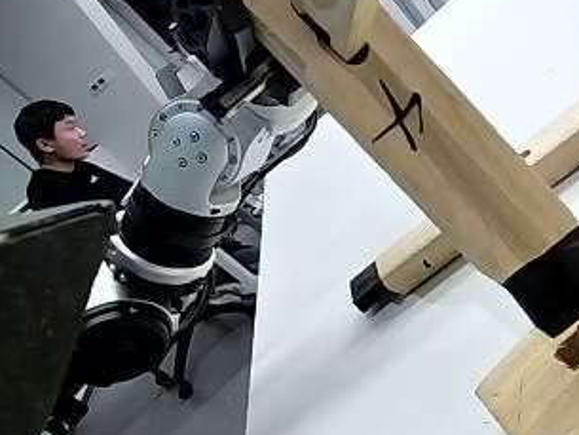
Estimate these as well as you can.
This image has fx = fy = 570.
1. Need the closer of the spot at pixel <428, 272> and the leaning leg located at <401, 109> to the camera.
the leaning leg located at <401, 109>
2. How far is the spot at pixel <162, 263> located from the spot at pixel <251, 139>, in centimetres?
10.8 cm
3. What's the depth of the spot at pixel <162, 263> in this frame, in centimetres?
39.1 cm
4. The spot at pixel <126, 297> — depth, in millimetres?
399 mm
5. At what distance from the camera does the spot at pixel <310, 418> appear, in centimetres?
35.5 cm
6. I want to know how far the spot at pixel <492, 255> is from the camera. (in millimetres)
189 mm
